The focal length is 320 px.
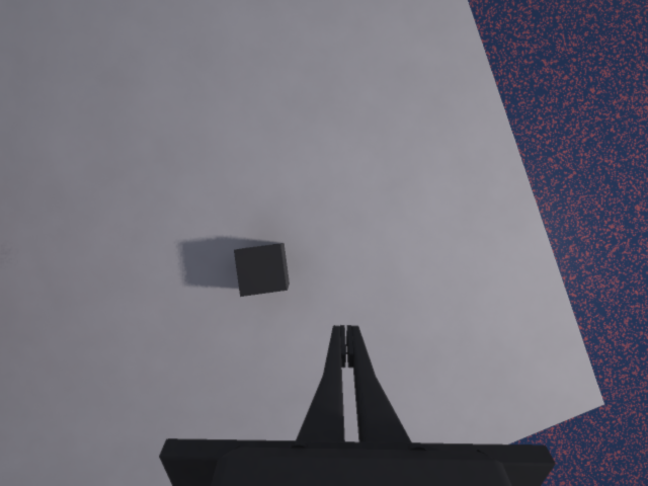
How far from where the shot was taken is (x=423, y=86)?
37.0 cm

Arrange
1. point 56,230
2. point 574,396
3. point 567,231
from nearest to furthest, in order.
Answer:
point 56,230 < point 574,396 < point 567,231

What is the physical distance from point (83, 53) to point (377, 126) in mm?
327

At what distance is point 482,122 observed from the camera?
0.375m

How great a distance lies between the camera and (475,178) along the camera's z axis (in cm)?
37.6

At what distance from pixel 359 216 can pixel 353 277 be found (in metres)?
0.071

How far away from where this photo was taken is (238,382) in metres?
0.364

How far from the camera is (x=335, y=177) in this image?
0.366 metres

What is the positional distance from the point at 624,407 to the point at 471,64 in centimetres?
162.0

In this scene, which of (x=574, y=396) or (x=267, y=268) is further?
(x=574, y=396)

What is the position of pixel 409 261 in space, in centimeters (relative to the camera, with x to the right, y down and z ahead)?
(9.9, 2.2, 37.3)

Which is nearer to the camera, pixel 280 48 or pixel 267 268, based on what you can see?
pixel 267 268

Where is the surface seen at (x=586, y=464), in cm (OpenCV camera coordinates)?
(104.1, 87.6, 128.3)

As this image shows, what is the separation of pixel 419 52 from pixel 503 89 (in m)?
1.102

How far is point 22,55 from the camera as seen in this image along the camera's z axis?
0.344 metres

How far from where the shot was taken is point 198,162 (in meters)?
0.357

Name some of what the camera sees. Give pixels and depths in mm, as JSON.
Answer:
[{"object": "cube", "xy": [261, 269], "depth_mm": 317}]

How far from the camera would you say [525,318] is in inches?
15.07
